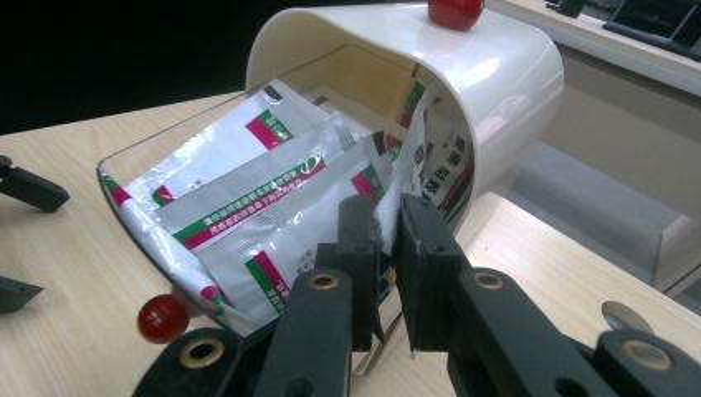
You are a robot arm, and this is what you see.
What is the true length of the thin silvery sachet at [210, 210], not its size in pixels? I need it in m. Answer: roughly 0.073 m
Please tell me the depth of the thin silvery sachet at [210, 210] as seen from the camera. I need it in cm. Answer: roughly 11.5 cm
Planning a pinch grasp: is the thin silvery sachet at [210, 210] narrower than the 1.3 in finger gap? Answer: yes
